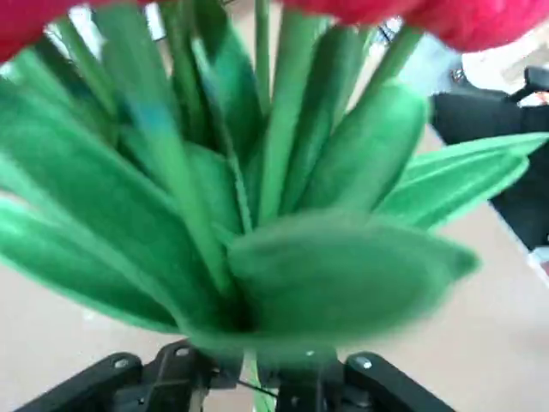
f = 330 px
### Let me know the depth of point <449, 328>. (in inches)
28.2 in

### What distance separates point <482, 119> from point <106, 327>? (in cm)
124.9 cm

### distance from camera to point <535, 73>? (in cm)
109.4 cm

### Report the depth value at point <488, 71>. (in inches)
72.5 in

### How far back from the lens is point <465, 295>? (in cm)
74.2 cm

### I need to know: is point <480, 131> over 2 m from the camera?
no

